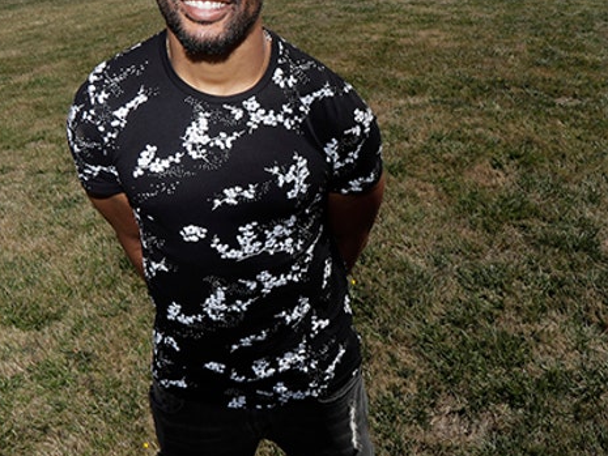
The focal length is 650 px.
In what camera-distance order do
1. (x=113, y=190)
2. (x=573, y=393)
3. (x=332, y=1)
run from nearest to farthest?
(x=113, y=190) → (x=573, y=393) → (x=332, y=1)

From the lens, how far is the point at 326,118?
6.18ft

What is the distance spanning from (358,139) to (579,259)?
3365mm

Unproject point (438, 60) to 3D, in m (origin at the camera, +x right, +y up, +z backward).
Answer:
(1.96, 2.40, -8.97)

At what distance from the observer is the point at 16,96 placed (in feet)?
31.6

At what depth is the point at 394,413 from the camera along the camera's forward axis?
144 inches

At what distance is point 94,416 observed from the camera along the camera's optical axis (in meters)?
4.00

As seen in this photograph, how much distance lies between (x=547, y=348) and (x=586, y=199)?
2.03 metres

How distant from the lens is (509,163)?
6.07 m

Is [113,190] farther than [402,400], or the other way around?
[402,400]

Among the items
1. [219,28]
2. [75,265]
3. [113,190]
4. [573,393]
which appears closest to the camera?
[219,28]

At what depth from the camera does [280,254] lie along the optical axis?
1.92m

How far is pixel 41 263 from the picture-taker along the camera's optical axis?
5.56 meters

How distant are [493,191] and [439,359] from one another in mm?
2240

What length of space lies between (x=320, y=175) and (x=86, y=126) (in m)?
0.67

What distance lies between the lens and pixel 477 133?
6.70 meters

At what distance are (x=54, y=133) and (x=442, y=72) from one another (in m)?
4.71

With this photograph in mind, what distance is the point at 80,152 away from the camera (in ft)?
6.83

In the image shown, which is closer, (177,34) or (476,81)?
(177,34)

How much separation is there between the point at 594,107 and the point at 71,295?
570 centimetres

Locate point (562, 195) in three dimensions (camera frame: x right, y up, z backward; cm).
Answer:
(234, 29, -547)

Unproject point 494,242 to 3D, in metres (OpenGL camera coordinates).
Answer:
(1.55, -0.12, -5.00)
